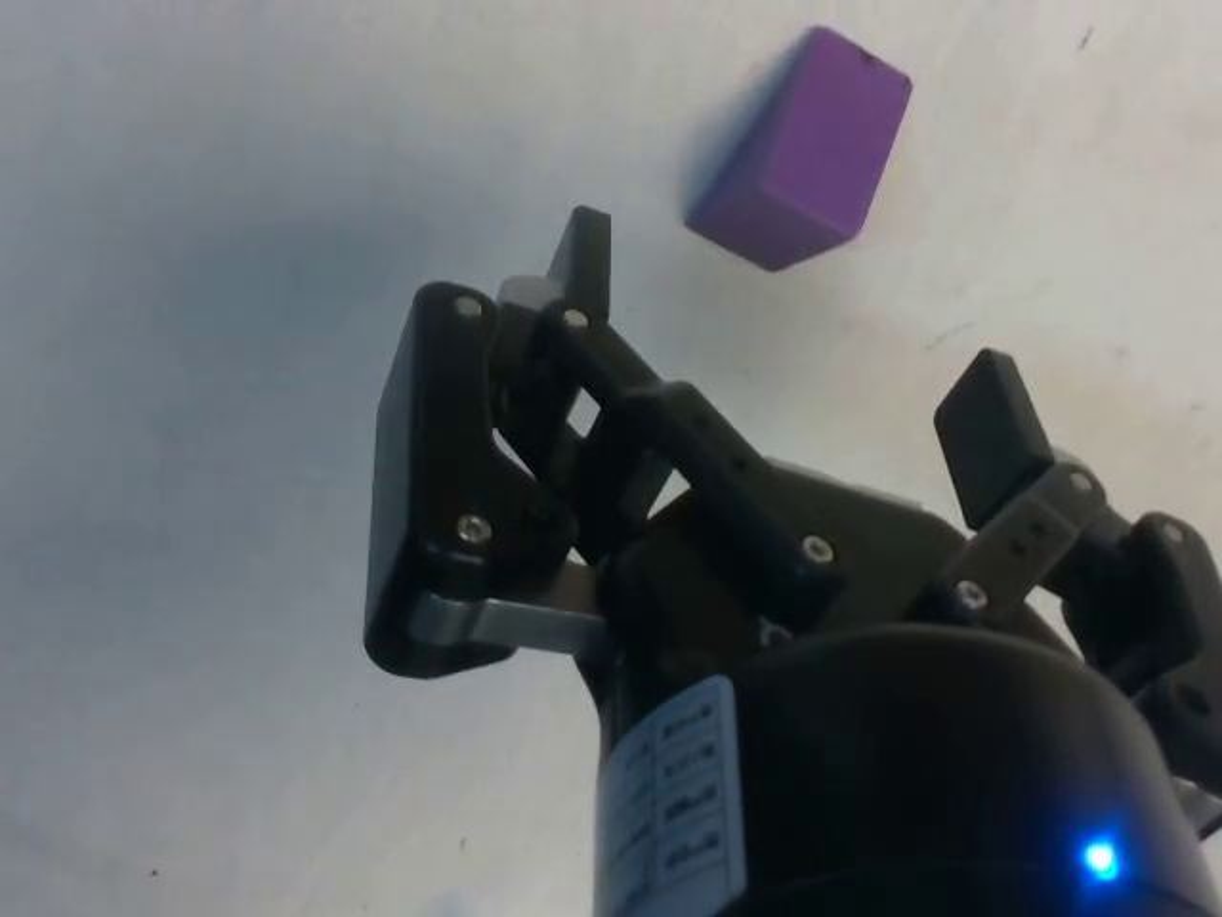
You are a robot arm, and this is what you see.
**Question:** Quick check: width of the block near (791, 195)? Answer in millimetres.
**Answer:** About 33 mm.

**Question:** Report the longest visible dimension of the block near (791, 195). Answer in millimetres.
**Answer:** About 57 mm.

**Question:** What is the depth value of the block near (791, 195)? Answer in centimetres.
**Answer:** About 26.5 cm.

